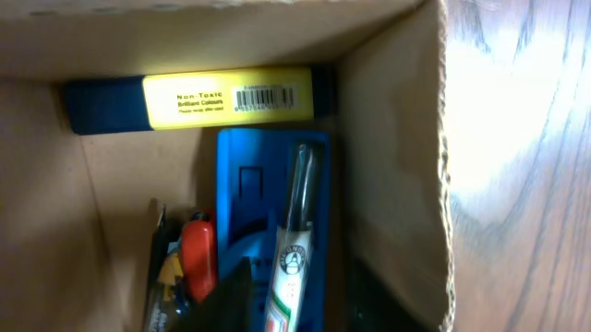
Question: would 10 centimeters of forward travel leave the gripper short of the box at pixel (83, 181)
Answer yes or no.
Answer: no

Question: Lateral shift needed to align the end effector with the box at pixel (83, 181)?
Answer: left 11 centimeters

